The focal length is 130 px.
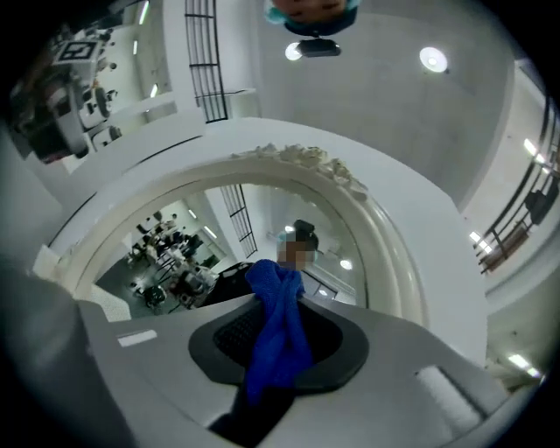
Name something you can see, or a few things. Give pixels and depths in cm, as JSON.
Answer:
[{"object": "cloth", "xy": [278, 332], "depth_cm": 7.6}]

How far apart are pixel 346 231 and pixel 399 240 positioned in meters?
0.067

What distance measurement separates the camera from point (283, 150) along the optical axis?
266 millimetres

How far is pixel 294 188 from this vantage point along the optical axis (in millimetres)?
275

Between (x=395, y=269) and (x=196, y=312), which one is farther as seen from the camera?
(x=395, y=269)

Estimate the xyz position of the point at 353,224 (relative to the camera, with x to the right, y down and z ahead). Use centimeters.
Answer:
(9.6, -0.2, 15.8)

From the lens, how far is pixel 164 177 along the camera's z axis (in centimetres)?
24.5

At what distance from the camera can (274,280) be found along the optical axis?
0.102 metres

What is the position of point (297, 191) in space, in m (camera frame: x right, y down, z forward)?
(0.038, -0.073, 0.272)

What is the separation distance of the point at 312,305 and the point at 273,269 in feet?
0.141

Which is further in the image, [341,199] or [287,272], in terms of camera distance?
[341,199]

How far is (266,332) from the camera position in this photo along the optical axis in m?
0.076

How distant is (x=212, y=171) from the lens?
288 mm

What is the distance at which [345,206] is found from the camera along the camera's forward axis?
0.579 feet

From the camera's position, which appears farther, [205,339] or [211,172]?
[211,172]

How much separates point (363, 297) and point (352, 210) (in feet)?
0.353

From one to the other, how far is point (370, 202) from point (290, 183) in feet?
0.539

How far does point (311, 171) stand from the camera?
0.230 m
